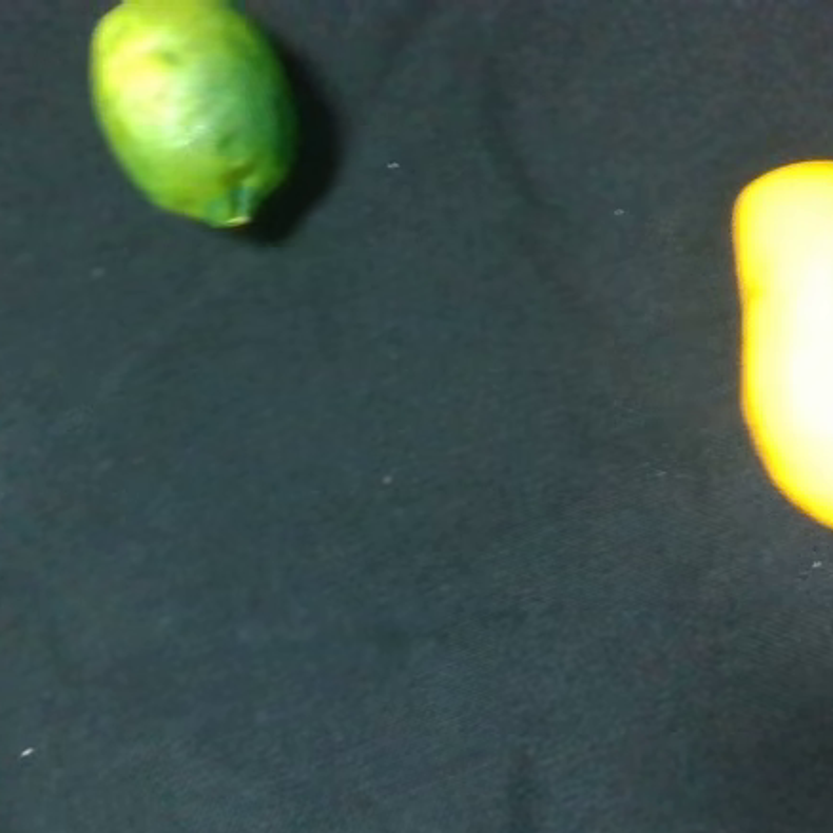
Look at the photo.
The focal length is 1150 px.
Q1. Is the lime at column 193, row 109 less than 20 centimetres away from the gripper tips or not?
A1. no

